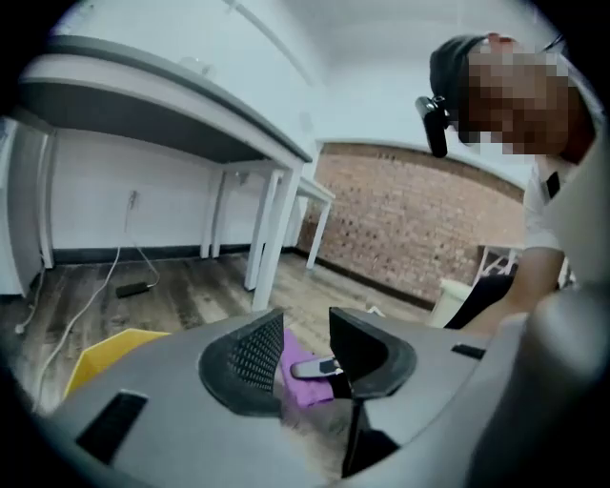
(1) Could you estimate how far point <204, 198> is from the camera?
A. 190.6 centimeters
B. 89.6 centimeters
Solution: B
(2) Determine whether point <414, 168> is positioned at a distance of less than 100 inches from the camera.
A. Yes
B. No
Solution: A
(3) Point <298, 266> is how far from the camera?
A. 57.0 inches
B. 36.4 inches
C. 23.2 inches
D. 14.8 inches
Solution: A
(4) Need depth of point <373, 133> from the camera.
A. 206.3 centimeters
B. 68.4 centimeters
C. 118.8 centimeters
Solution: C
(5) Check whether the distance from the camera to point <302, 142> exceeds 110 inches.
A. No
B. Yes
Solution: A
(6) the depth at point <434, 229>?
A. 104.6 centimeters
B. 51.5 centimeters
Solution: A
